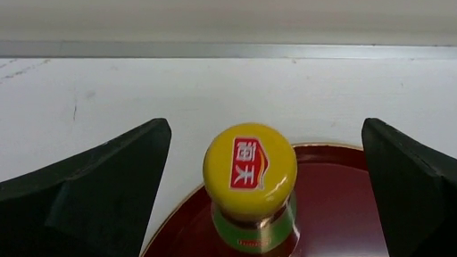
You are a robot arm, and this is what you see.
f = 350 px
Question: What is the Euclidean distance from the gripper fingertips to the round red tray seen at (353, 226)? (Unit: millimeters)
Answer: 186

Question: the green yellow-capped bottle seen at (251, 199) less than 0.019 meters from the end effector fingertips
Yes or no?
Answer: no

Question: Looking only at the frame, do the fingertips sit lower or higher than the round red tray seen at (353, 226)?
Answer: higher

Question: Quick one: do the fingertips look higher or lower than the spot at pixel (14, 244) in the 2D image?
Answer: higher

